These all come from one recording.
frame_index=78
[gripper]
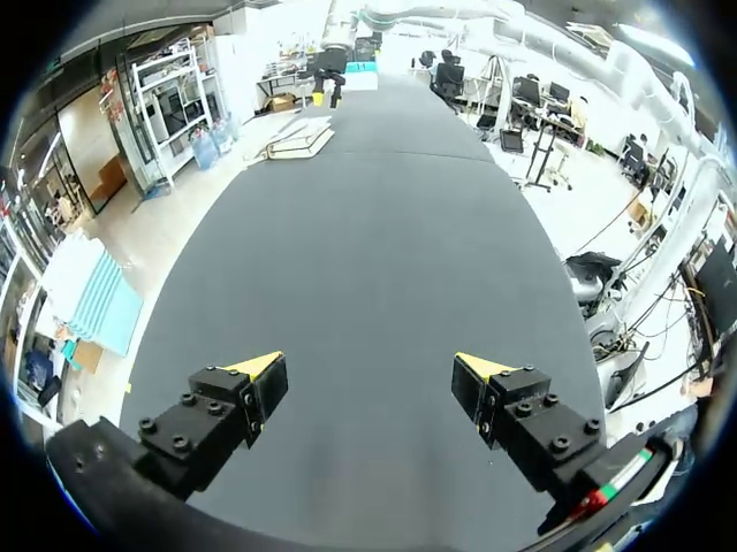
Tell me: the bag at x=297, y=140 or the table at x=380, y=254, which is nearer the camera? The table
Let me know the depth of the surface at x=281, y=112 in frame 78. Approx. 400.2 cm
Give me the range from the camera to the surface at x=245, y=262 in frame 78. Approx. 34.9 cm
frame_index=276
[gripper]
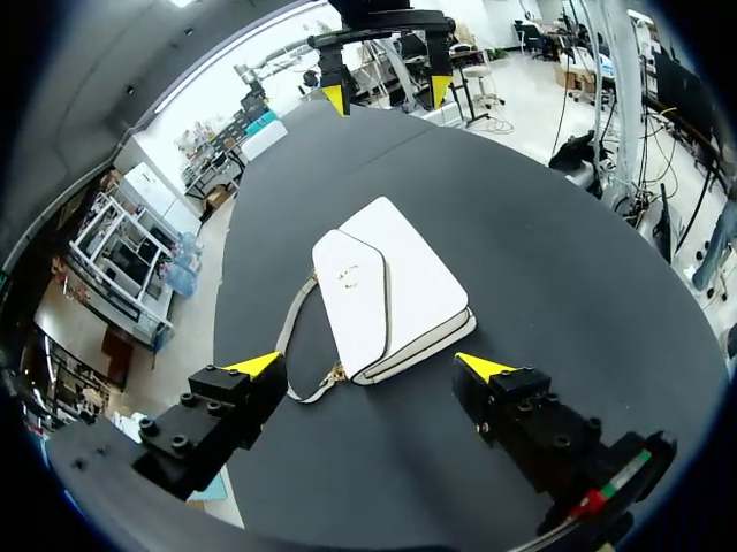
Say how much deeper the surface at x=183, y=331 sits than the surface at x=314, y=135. Approx. 127.6 cm
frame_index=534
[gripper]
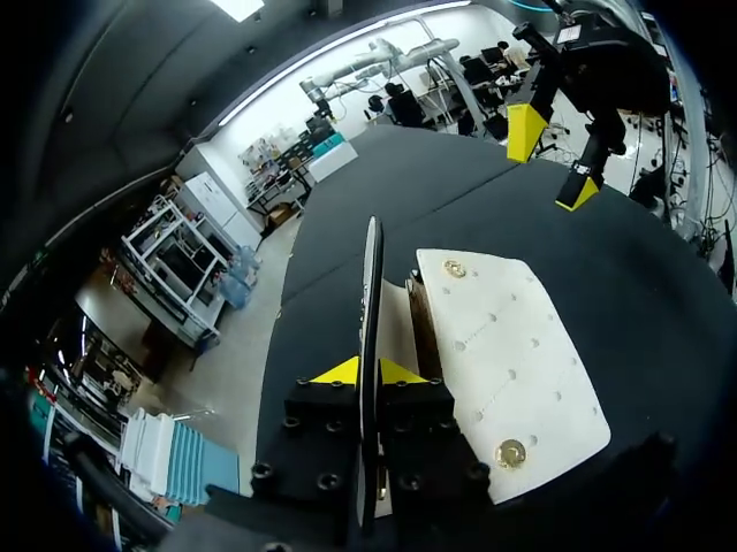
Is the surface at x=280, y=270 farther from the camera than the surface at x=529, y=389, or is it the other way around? The surface at x=280, y=270
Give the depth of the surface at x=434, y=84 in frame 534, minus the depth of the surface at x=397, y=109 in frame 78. 277.0 cm
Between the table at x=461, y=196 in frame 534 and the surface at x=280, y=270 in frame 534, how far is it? Approx. 294.5 cm
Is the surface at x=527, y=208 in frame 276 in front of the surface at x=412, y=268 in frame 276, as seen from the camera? No
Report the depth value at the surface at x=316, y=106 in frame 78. Approx. 97.9 cm
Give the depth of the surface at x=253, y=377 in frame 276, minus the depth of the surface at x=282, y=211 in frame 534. -479.3 cm
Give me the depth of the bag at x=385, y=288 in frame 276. Approx. 24.0 cm
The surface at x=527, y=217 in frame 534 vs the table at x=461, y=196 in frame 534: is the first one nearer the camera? Yes
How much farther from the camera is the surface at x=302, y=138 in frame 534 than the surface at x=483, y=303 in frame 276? 408.7 cm
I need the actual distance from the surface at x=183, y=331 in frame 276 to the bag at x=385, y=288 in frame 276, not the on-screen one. Approx. 303.2 cm
